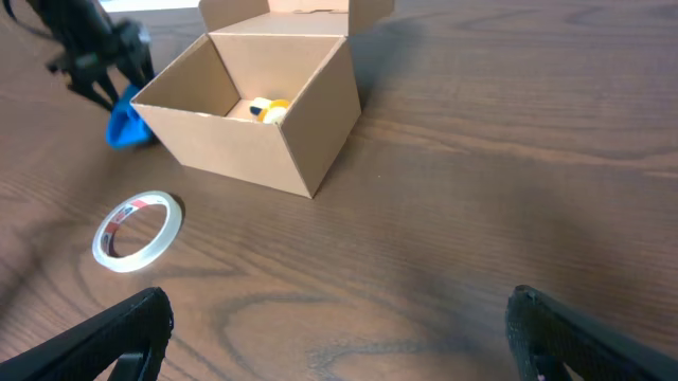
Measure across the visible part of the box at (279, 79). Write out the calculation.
Physical size: about 21.1 cm
Edges: (181, 55), (358, 100)
Size in the image = sqrt((358 - 181)^2 + (100 - 55)^2) = 183 px
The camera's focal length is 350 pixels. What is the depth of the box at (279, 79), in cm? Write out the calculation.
Distance from the camera = focal length * physical size / size in the image = 350 * 21.1 / 183 = 40.4 cm
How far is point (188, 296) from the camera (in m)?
0.309
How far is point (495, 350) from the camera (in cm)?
23.2
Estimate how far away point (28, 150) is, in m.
0.533
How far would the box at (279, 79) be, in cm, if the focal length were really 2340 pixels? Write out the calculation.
Distance from the camera = focal length * physical size / size in the image = 2340 * 21.1 / 183 = 269.8 cm
